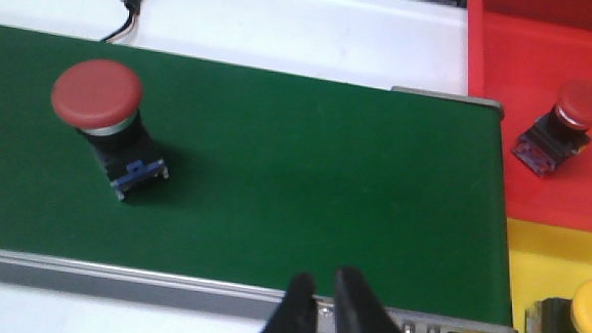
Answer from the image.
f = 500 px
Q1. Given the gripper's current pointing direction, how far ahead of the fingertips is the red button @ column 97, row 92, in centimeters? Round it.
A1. approximately 13 cm

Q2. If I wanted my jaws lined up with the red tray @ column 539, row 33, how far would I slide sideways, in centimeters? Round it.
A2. 20 cm right

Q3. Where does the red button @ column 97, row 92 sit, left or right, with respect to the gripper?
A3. left

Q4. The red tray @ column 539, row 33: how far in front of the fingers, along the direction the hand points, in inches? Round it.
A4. approximately 16 in

